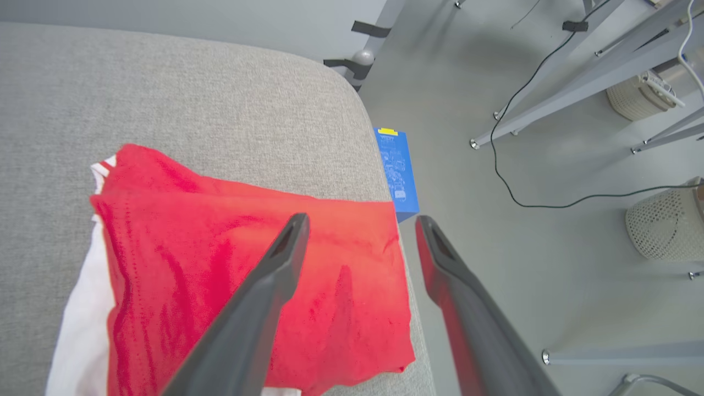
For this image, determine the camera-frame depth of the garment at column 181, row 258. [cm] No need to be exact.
16
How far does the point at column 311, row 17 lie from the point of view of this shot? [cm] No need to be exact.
42
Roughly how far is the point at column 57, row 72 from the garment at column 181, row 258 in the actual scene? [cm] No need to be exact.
19
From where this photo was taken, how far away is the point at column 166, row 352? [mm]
144
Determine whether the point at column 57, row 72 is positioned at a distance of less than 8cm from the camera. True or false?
False.
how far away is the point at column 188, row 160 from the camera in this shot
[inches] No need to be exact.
8
